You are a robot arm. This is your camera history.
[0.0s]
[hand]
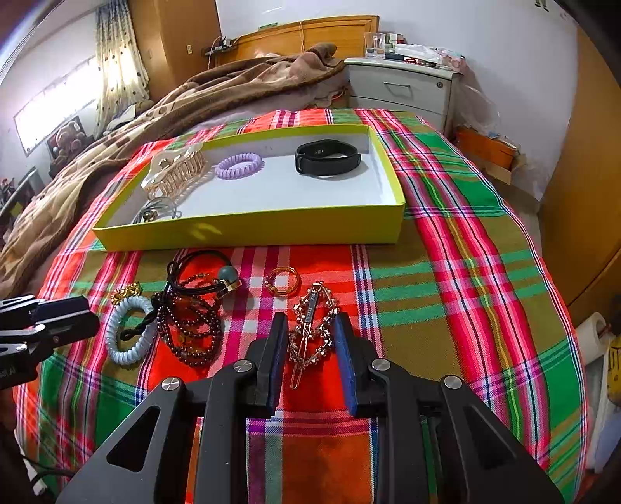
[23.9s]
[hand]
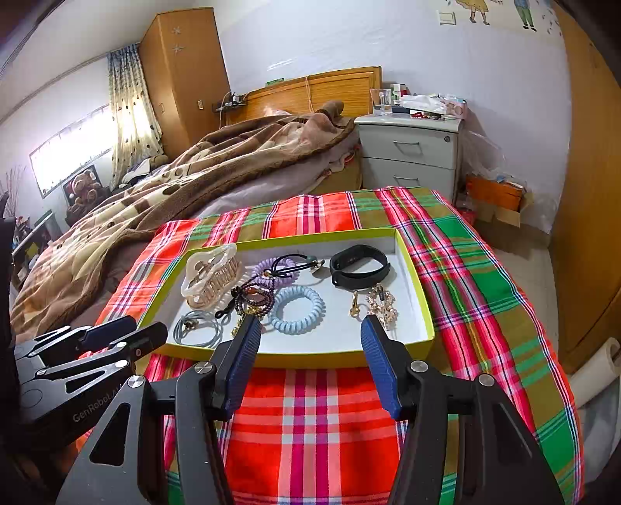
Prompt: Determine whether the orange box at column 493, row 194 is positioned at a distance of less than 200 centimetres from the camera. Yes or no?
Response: Yes.

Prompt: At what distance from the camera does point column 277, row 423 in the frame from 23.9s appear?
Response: 15.0 centimetres.

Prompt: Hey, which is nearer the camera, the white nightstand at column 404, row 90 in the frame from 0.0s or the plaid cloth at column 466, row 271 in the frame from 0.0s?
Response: The plaid cloth.

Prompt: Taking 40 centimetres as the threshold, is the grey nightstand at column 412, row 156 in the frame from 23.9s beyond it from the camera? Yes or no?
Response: Yes.

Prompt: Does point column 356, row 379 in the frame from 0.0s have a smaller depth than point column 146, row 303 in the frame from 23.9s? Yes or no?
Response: Yes.

